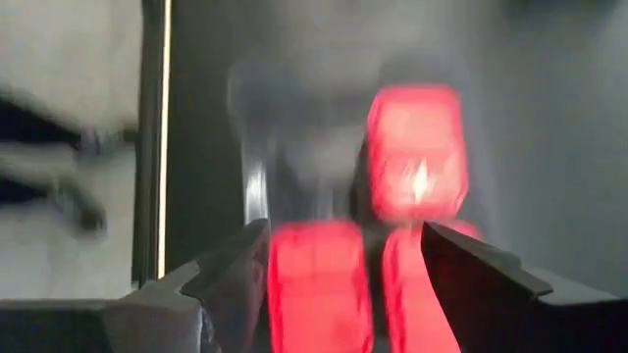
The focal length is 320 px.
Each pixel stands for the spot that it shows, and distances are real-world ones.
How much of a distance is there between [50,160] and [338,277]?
0.360 metres

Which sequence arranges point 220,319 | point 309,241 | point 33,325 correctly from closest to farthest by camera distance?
point 33,325
point 220,319
point 309,241

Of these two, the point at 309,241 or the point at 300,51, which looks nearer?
the point at 309,241

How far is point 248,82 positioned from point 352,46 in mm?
97

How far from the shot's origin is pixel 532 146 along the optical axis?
0.834 feet

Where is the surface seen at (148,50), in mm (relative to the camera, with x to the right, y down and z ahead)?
(-151, -115, 284)

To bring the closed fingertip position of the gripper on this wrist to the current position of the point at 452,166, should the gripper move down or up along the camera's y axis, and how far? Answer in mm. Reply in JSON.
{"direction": "up", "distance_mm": 25}

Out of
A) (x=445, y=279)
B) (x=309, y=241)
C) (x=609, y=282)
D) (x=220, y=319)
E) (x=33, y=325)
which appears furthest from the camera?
(x=609, y=282)

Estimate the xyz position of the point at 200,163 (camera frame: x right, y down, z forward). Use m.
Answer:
(-0.095, -0.012, 0.260)

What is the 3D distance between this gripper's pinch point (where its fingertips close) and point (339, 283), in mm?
54

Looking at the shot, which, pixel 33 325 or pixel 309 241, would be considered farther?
pixel 309 241

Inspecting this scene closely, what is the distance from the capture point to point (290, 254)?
0.157m

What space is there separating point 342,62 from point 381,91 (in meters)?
0.043

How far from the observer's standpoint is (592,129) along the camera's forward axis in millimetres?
255

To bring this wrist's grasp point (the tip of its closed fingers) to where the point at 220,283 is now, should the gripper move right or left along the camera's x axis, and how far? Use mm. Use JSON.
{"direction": "left", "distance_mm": 31}

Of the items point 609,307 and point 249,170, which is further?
point 249,170

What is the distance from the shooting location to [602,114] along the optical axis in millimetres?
258

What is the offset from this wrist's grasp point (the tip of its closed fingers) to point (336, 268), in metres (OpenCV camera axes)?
(-0.001, 0.025, 0.045)

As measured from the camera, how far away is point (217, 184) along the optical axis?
0.255 m

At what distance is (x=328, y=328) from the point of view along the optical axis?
14.7 centimetres

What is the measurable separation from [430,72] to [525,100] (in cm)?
8.2

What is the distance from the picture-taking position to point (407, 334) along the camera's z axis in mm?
146

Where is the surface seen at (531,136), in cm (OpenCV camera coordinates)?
(17.4, -3.3, 25.6)

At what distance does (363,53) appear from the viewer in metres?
0.278

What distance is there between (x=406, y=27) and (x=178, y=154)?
0.227 m

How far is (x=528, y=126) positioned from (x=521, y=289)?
0.246 m

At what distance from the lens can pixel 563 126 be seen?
257 mm
